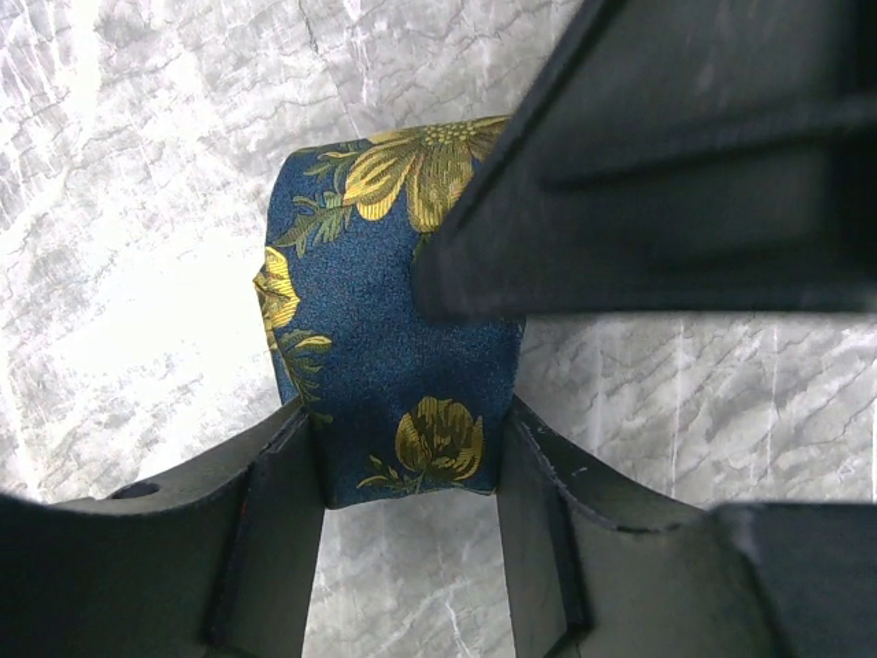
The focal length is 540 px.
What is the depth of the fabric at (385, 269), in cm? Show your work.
Real span ~ 8.4 cm
Edges: (374, 137), (405, 495)
Apparent span = sqrt((405 - 374)**2 + (495 - 137)**2) = 359 px
Depth = focal length * real span / apparent span = 540 * 8.4 / 359 = 12.6 cm
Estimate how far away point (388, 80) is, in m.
0.163
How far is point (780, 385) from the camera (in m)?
0.185
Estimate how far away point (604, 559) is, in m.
0.049
